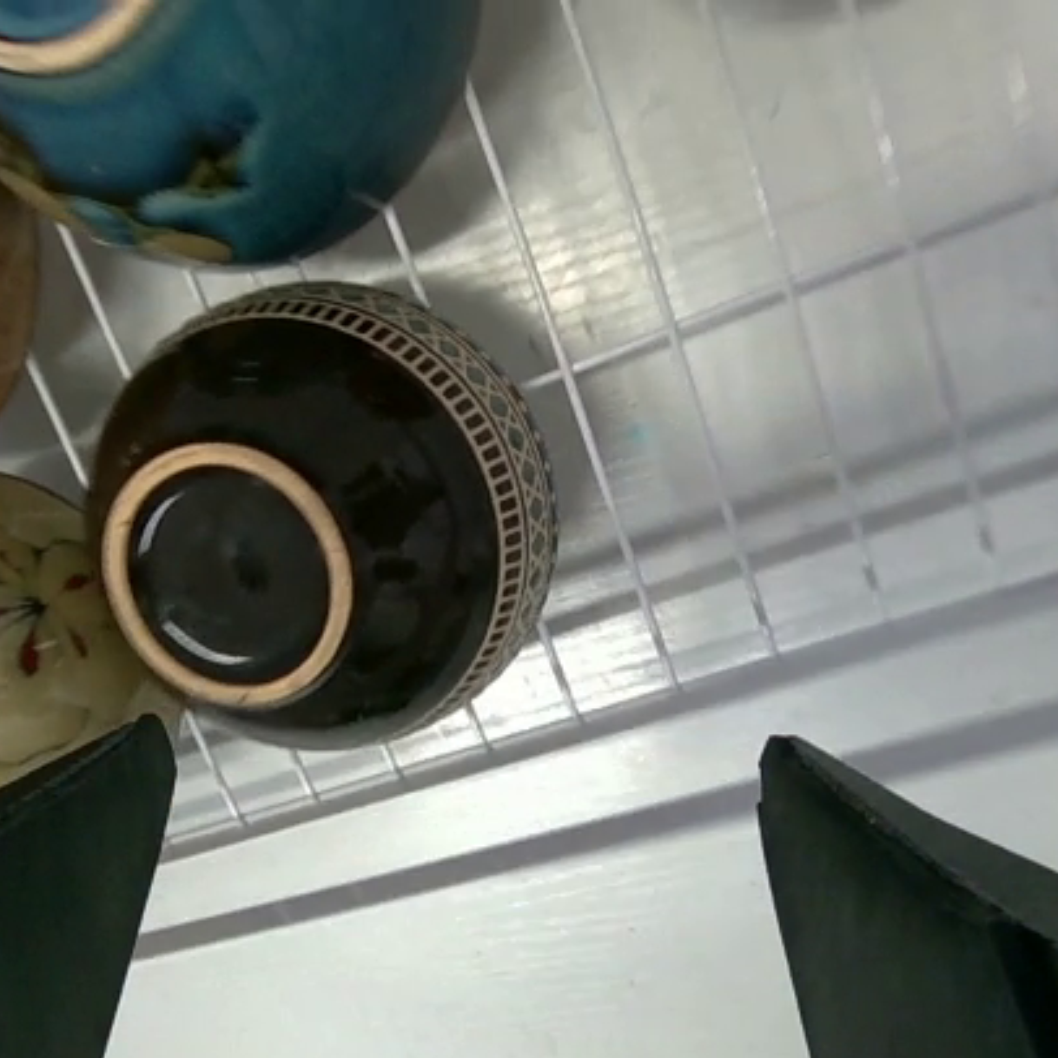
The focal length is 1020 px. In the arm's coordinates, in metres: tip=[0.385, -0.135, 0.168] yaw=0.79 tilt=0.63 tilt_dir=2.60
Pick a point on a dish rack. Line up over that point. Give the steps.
Dish rack: pixel (892, 311)
Spot straight below the gripper: (560, 592)
Offset right in the picture ≈ 0.077 m
Offset up in the picture ≈ 0.067 m
Picture right, in the arm's axes = (cos(yaw), sin(yaw)) = (cos(0.79), sin(0.79)) = (0.704, 0.710)
Picture up, in the arm's axes = (-sin(yaw), cos(yaw)) = (-0.710, 0.704)
Move = offset right × picture right + offset up × picture up = 0.077 × (0.704, 0.710) + 0.067 × (-0.710, 0.704) = (0.007, 0.102) m
New position = tip + move = (0.385, -0.135) + (0.007, 0.102) = (0.392, -0.033) m
Distance to move = √(0.007² + 0.102²) = 0.102 m
Lined up before the move (within 0.02 m)? 0.102 ≥ 0.02, so no
